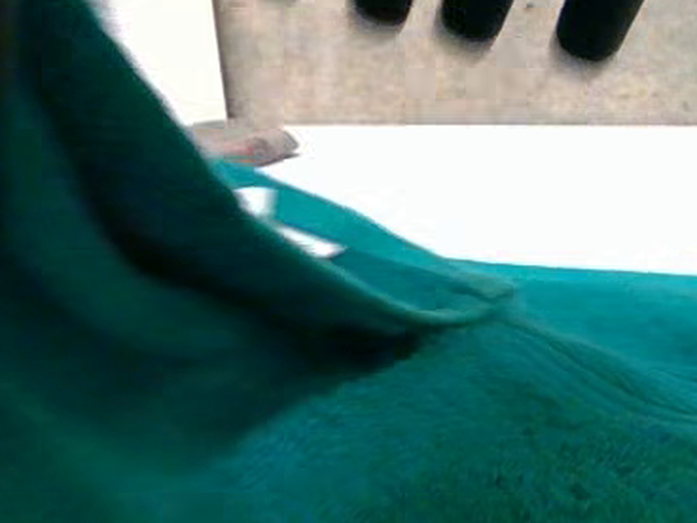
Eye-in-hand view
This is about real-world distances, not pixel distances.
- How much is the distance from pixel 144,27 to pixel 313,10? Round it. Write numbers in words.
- Seventeen centimetres.
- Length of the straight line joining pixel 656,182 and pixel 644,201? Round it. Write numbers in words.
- Five centimetres.
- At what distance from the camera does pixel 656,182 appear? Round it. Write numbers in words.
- Forty centimetres.
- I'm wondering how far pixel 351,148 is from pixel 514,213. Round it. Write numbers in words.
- Twenty-six centimetres.
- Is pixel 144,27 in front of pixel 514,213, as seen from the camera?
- Nope.
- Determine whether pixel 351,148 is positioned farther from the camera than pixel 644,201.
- Yep.
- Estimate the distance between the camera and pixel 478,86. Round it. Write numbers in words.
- Sixty-eight centimetres.
